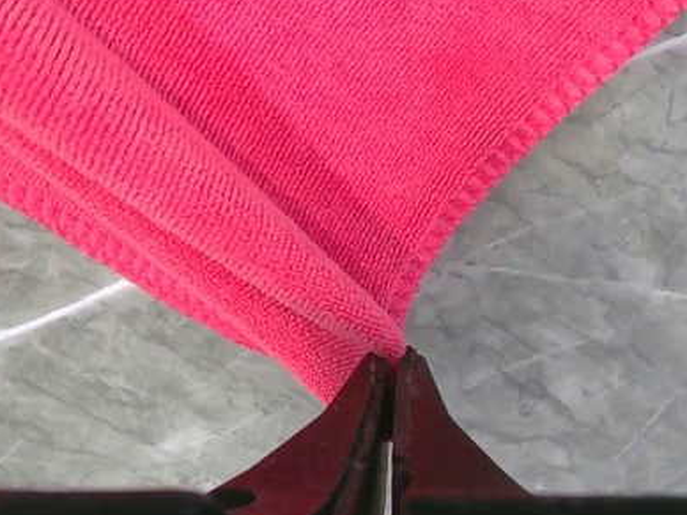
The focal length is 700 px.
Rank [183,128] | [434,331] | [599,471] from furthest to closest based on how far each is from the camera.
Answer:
1. [599,471]
2. [434,331]
3. [183,128]

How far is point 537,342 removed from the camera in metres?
0.199

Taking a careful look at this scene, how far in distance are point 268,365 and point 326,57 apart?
8.6cm

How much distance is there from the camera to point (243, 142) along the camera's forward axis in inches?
6.42

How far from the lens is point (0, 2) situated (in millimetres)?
139

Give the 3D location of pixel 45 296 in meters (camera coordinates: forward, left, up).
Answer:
(0.183, 0.075, -0.010)

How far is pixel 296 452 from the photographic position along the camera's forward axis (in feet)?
0.302

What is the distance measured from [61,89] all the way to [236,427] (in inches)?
4.14

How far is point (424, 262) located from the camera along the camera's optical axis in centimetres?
17.6

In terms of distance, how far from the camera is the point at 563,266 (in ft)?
0.616

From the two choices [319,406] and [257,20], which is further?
[319,406]

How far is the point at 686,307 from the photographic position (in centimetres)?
19.7

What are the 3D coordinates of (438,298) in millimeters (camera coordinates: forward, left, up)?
(190, -26, -11)

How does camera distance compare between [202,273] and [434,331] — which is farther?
[434,331]

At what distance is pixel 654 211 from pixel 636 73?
3.9cm

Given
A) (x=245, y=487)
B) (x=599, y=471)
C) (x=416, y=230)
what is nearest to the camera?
(x=245, y=487)

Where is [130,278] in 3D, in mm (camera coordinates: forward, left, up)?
(178, 52, -5)

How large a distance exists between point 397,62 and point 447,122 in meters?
0.018

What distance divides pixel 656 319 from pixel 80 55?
0.164 m

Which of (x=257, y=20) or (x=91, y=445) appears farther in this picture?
(x=91, y=445)

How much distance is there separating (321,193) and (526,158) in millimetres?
53

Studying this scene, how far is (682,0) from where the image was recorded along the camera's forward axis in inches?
5.91

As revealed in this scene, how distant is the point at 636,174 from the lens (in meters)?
0.177
